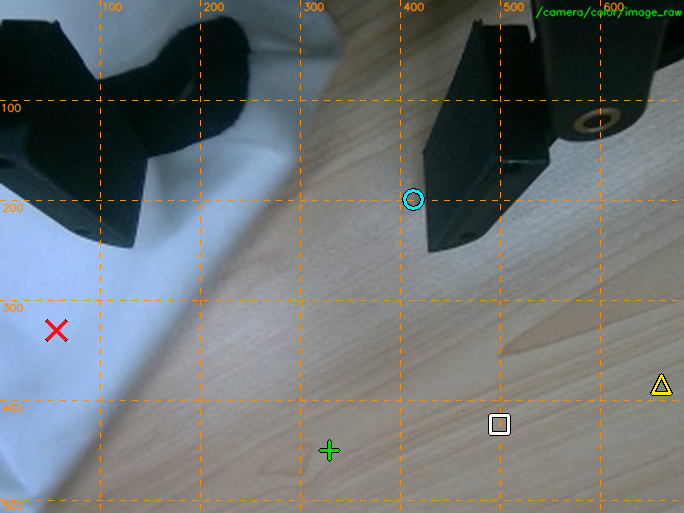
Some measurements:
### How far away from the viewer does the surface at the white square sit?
Maybe 134 millimetres.

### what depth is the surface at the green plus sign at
Roughly 141 millimetres from the viewpoint.

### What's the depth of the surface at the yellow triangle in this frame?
125 millimetres.

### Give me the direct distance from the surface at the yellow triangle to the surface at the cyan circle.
Roughly 84 millimetres.

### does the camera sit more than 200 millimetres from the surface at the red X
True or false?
False

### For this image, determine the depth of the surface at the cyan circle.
Roughly 110 millimetres.

